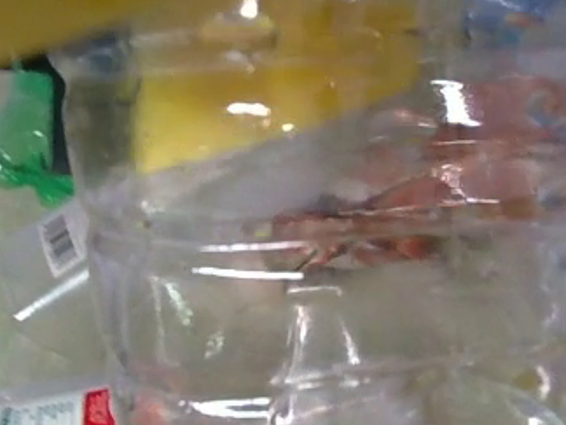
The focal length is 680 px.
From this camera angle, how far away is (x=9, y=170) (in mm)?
369

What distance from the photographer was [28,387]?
277 mm

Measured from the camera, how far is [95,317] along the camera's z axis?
0.322 m

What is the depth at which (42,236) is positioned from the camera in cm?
31.4

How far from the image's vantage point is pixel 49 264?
30.5cm

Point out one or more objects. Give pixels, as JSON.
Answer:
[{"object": "clear plastic bottle", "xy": [507, 30]}]

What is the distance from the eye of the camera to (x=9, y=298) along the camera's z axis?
31.2 cm
